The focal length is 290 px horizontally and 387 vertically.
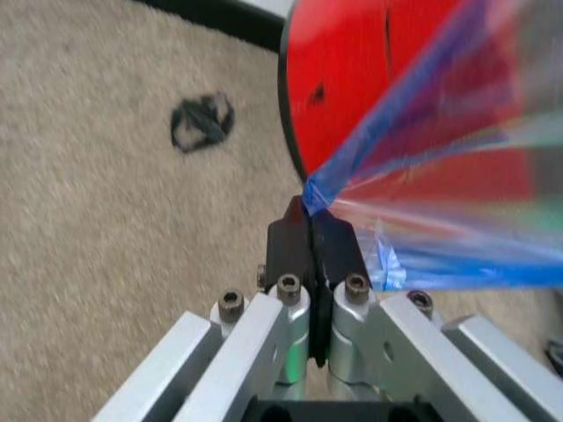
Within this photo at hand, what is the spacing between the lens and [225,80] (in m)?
0.443

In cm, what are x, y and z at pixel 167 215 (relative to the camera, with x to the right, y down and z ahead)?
(-13.9, 0.4, 35.3)

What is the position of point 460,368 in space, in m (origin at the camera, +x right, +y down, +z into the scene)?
(0.038, 0.025, 0.060)

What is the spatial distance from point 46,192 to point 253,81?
0.299 m

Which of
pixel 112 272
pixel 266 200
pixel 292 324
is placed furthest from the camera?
pixel 266 200

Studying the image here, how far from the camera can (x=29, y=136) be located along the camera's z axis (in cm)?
31.7

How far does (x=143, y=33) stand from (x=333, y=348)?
0.439m

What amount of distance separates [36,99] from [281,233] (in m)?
0.372

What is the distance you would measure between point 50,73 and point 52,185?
4.42 inches

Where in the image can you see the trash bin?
[352, 80]

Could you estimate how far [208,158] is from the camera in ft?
1.308

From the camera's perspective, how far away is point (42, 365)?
268 mm

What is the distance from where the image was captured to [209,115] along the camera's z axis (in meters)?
0.415

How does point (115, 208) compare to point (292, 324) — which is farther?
point (115, 208)

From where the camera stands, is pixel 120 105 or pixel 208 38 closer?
pixel 120 105

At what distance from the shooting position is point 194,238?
1.175 feet

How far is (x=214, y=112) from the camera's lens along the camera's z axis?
0.419 metres

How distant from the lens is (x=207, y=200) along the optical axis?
380 millimetres
